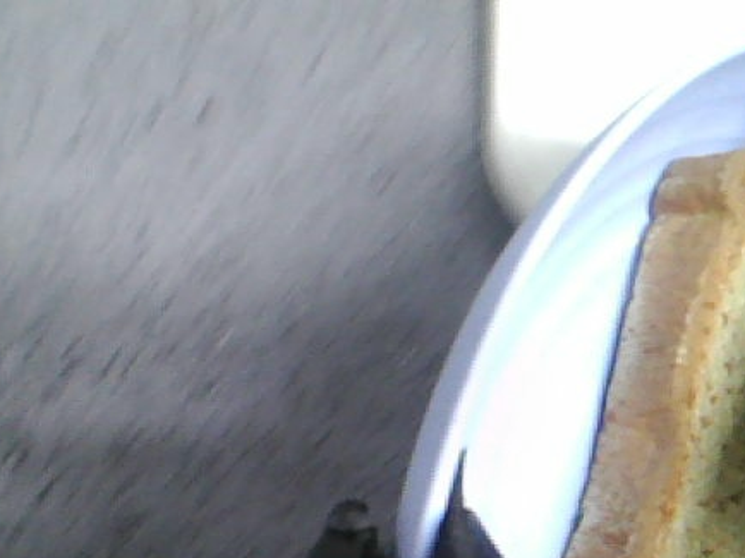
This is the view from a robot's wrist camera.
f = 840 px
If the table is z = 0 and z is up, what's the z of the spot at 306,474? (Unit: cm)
roughly 0.0 cm
